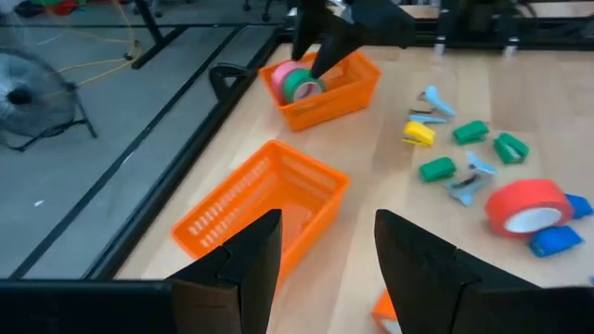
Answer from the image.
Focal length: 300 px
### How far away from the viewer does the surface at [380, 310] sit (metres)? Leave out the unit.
0.244

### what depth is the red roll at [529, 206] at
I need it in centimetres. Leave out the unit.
25.2

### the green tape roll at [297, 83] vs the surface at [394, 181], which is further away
green tape roll at [297, 83]

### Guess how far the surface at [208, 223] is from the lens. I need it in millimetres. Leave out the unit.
321

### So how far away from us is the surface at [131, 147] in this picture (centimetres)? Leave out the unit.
180.3

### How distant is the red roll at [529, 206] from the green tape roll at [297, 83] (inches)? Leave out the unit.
12.0

